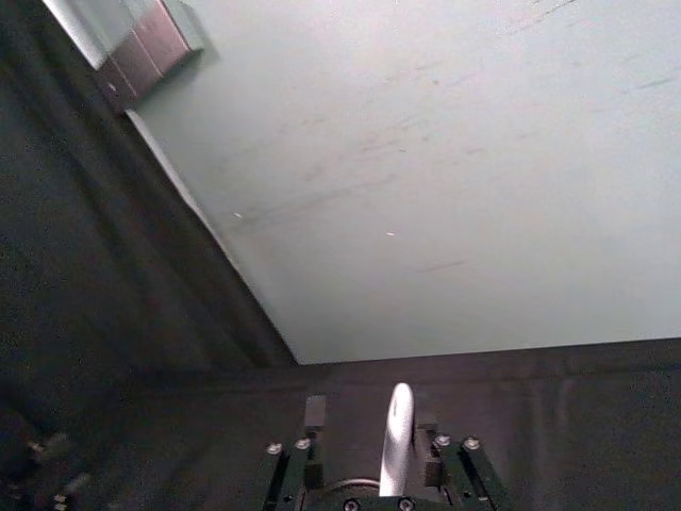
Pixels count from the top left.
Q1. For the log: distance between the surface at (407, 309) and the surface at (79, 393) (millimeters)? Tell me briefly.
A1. Close to 692 mm.

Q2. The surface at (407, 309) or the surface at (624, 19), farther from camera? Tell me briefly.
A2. The surface at (407, 309) is the more distant one.

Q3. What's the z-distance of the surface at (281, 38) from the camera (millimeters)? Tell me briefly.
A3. Close to 671 mm.

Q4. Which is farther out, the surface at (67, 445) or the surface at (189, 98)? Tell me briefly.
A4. The surface at (189, 98).

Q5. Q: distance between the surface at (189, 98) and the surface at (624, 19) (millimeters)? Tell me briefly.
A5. Close to 705 mm.

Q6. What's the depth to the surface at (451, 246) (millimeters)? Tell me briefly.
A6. Roughly 740 mm from the viewpoint.

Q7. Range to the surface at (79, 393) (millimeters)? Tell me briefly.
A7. The surface at (79, 393) sits about 848 mm away.

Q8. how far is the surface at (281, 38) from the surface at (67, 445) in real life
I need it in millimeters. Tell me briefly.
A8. The distance is about 636 mm.

